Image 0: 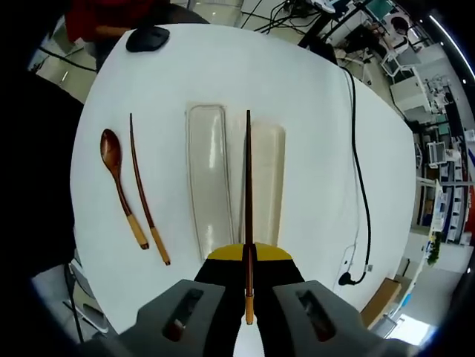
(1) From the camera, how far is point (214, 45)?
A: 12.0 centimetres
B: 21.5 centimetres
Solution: B: 21.5 centimetres
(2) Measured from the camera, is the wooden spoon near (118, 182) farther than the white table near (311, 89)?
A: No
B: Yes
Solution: A: No
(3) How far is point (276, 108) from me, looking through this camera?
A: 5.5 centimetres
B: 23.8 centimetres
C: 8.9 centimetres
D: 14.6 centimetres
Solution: B: 23.8 centimetres
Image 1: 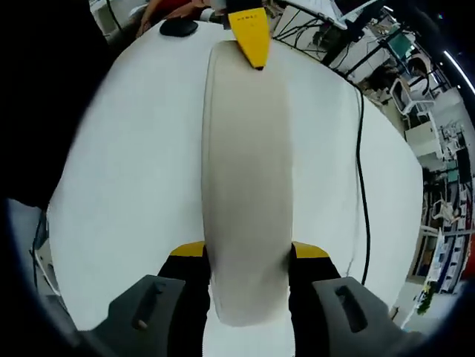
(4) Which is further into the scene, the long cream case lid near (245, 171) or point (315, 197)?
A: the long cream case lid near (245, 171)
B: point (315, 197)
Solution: B: point (315, 197)
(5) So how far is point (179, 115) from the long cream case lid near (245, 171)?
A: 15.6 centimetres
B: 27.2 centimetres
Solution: A: 15.6 centimetres
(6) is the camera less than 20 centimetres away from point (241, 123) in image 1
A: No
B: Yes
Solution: B: Yes
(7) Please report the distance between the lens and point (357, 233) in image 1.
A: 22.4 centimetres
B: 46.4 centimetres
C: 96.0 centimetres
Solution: A: 22.4 centimetres
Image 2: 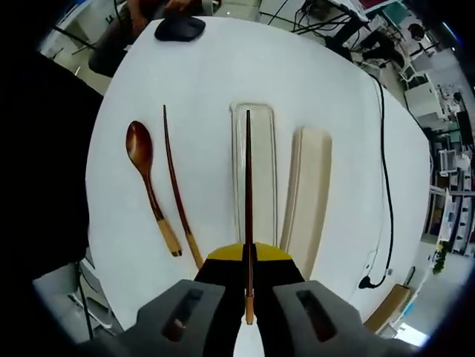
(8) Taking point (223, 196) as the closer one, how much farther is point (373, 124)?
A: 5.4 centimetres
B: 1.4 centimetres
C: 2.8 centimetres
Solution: A: 5.4 centimetres
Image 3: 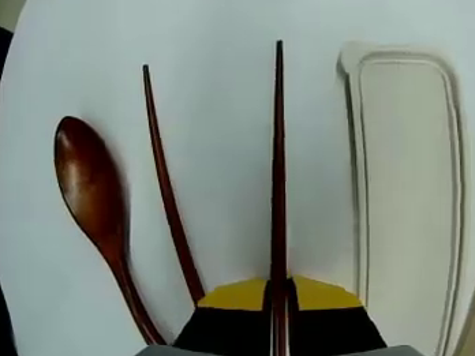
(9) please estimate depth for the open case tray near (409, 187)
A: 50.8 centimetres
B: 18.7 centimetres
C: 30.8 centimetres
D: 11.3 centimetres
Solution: D: 11.3 centimetres
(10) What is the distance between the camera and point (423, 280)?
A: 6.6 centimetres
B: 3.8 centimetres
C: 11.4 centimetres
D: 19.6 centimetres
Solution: C: 11.4 centimetres
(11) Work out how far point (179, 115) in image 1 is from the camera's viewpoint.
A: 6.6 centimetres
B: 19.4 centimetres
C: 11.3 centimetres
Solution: B: 19.4 centimetres
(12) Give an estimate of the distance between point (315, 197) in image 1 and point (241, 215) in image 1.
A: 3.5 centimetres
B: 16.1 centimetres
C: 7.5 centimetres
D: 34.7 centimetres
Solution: B: 16.1 centimetres
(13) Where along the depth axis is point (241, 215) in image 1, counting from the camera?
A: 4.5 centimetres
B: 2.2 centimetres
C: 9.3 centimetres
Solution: C: 9.3 centimetres
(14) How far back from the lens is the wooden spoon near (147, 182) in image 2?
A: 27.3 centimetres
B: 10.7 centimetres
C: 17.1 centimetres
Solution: C: 17.1 centimetres
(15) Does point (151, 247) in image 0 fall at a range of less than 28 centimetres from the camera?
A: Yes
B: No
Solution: A: Yes
